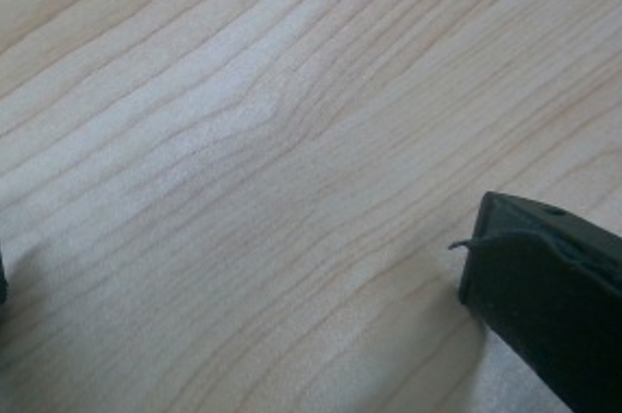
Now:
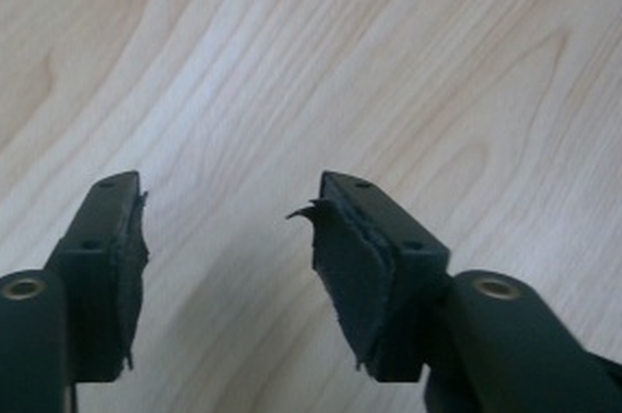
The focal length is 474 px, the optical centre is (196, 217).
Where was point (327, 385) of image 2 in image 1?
[397, 394]
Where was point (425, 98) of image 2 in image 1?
[561, 85]
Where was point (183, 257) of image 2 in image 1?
[240, 198]
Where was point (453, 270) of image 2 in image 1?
hidden
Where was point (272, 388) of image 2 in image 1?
[327, 382]
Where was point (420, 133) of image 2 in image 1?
[551, 123]
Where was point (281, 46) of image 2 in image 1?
out of view
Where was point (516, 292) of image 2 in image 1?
on the gripper
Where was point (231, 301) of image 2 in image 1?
[291, 263]
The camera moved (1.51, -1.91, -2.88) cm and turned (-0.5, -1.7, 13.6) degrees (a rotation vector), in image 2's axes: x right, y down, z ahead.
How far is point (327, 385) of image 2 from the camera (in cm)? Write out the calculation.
In image 1: (397, 394)
Lens distortion: small
With the camera's turn undone = (397, 394) rotated by (0.5, 1.7, -13.6) degrees = (449, 337)
Parallax in x = 449 − 327 = 122 px
Pixels from centre = 449 − 196 = 253 px
Depth = (focal length × move right − pixels from centre × move ahead) / parallax = (474 × 1.51 − 253 × (-2.88)) / 122 = (715.74 − (-728.64)) / 122 = 1444.38 / 122 = 11.8 cm
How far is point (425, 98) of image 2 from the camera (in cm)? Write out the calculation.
In image 1: (561, 85)
Lens distortion: small
With the camera's turn undone = (561, 85) rotated by (0.5, 1.7, -13.6) degrees = (542, -9)
Parallax in x = 542 − 425 = 117 px
Pixels from centre = 542 − 196 = 346 px
Depth = (focal length × move right − pixels from centre × move ahead) / parallax = (474 × 1.51 − 346 × (-2.88)) / 117 = (715.74 − (-996.48)) / 117 = 1712.22 / 117 = 14.6 cm
